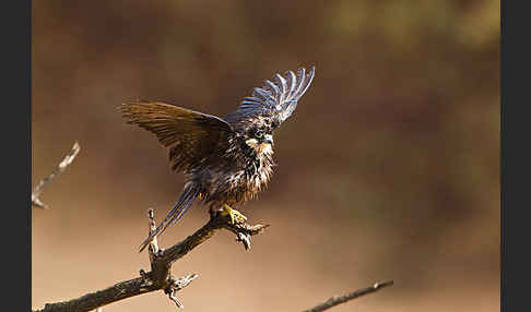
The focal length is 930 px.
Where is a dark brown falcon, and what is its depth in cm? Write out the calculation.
Location: (222, 144)
Endpoints: (141, 244), (314, 72)
Size in the image = √((314 − 141)² + (244 − 72)²) = 244 px
Actual size ≈ 46.0 cm
Distance = focal length × actual size ÷ size in the image = 930 × 46.0 ÷ 244 = 175.3 cm
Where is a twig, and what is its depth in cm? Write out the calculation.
Location: (52, 176)
Endpoints: (32, 205), (79, 144)
Size in the image = √((79 − 32)² + (205 − 144)²) = 77 px
Actual size ≈ 13.4 cm
Distance = focal length × actual size ÷ size in the image = 930 × 13.4 ÷ 77 = 161.8 cm
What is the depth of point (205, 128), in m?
1.72
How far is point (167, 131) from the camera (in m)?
1.73
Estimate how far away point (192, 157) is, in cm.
177.6
